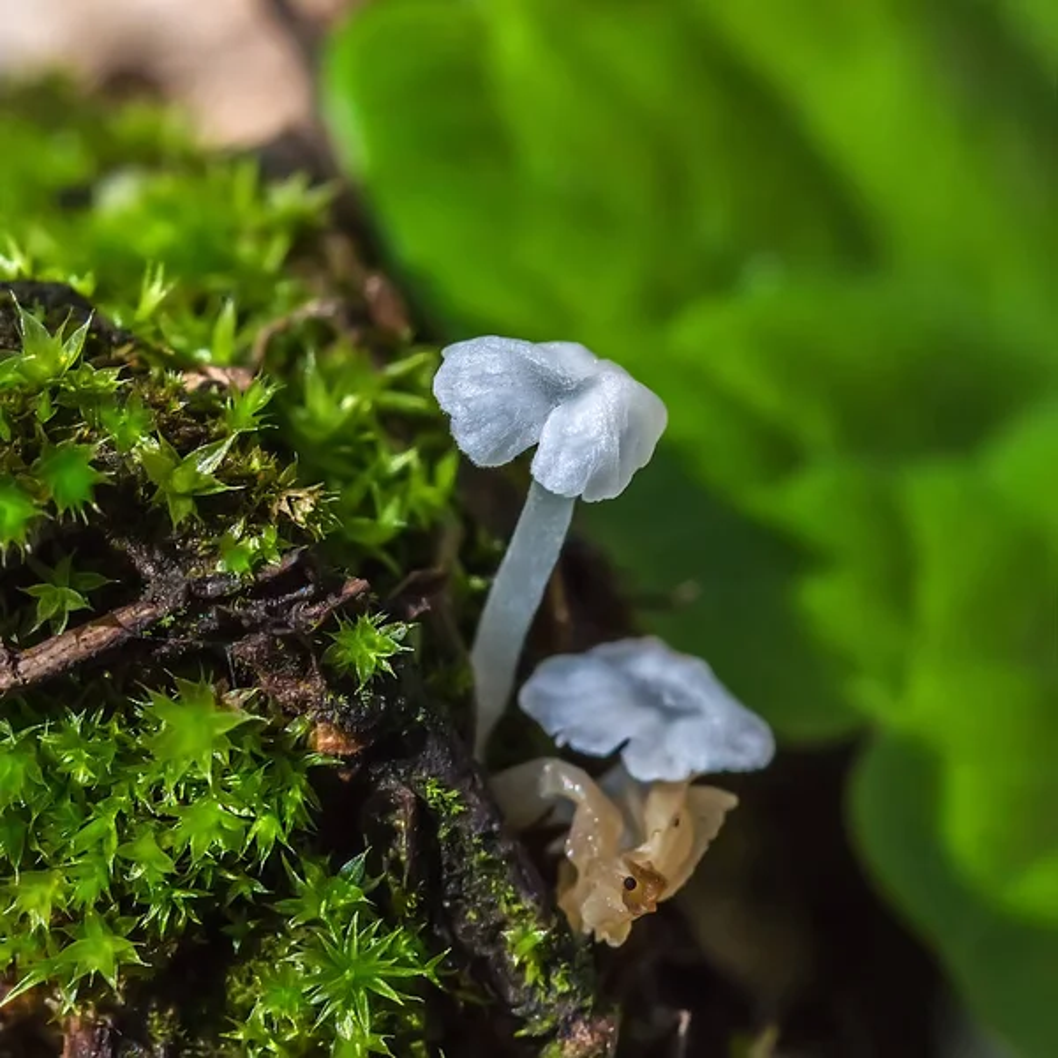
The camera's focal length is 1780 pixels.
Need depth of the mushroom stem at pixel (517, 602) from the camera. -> 63 millimeters.
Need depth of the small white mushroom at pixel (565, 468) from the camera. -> 56 millimeters.
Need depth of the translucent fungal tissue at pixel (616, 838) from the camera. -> 62 millimeters.
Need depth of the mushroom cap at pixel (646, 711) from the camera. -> 63 millimeters.
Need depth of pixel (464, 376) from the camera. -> 57 millimeters.
